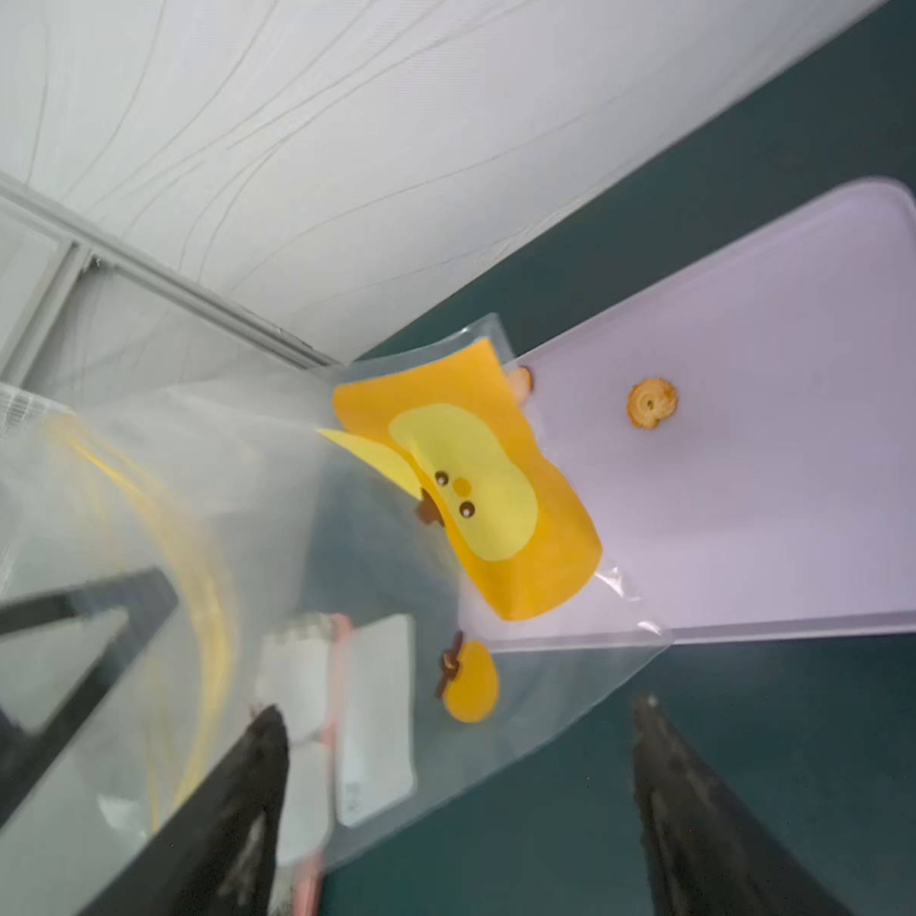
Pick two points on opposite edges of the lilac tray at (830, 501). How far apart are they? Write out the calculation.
True size ≈ 27.2 cm
Edges: (701, 261), (875, 632)
Size in pixels = √((875 - 701)² + (632 - 261)²) = 410 px
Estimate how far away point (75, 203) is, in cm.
65.0
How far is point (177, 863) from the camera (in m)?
0.069
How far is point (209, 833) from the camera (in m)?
0.075
